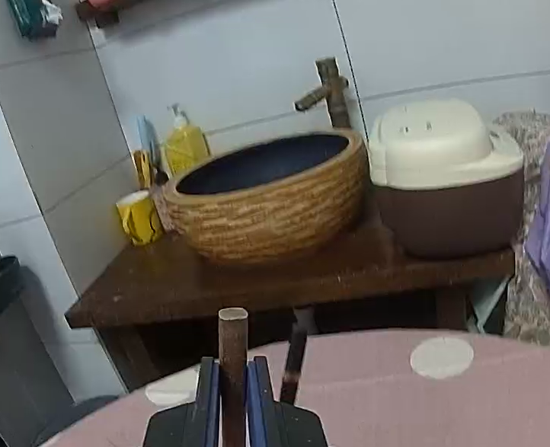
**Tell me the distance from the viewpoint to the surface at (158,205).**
105.5 cm

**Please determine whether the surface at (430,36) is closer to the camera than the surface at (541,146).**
no

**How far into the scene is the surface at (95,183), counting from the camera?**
99.8 cm

